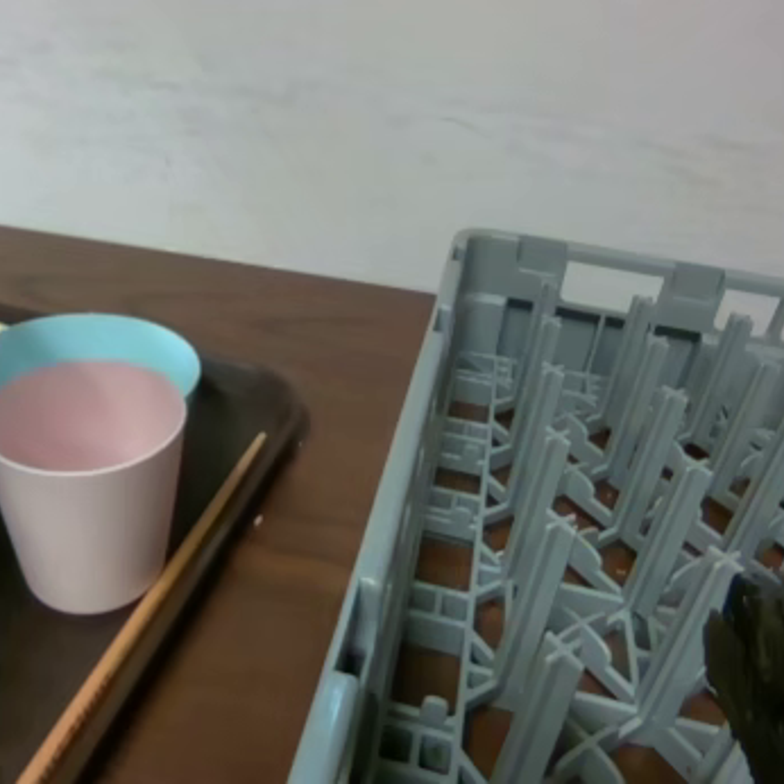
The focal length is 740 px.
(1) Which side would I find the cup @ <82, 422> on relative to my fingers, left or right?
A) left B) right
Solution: A) left
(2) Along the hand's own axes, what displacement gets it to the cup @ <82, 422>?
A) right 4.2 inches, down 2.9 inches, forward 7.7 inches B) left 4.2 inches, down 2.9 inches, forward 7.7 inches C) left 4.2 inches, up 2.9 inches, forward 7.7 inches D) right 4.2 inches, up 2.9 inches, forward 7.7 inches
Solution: B) left 4.2 inches, down 2.9 inches, forward 7.7 inches
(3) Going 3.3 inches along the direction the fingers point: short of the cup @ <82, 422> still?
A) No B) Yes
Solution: B) Yes
